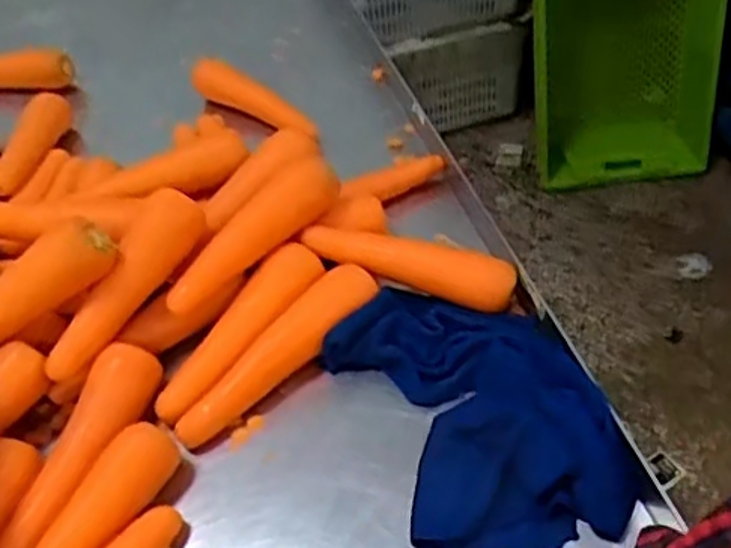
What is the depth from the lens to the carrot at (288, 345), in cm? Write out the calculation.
Edge pixels: (364, 270), (186, 448)
True span across the line of sight ~ 20.8 cm
Apparent span = sqrt((364 - 186)**2 + (448 - 270)**2) = 252 px
Focal length ~ 840 px
Distance = focal length * true span / apparent span = 840 * 20.8 / 252 = 69.3 cm
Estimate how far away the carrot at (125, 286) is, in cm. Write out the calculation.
Edge pixels: (182, 193), (59, 384)
True span across the line of sight ~ 18.6 cm
Apparent span = sqrt((182 - 59)**2 + (384 - 193)**2) = 227 px
Distance = focal length * true span / apparent span = 840 * 18.6 / 227 = 68.8 cm
